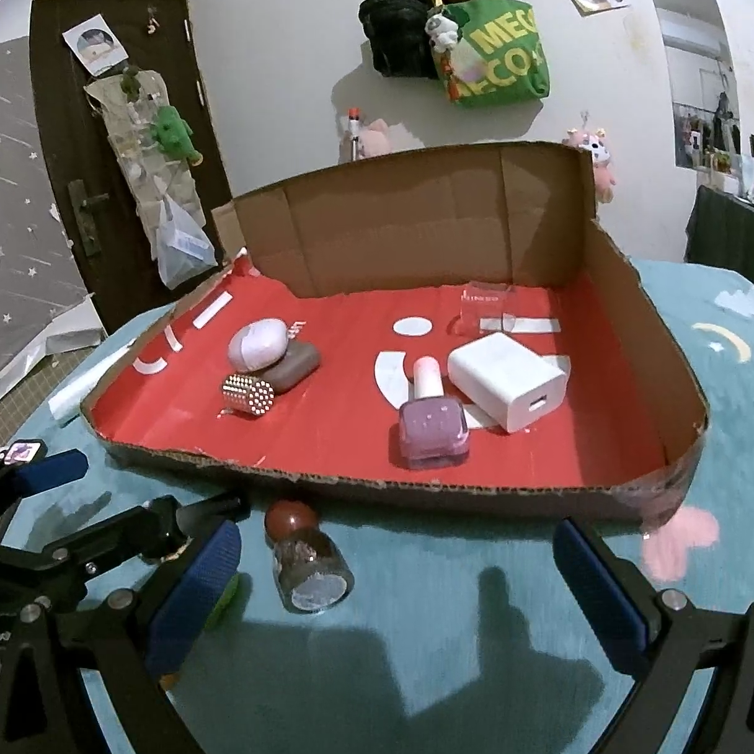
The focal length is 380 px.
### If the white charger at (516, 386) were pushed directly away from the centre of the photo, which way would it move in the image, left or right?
right

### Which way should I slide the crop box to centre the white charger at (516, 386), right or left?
right

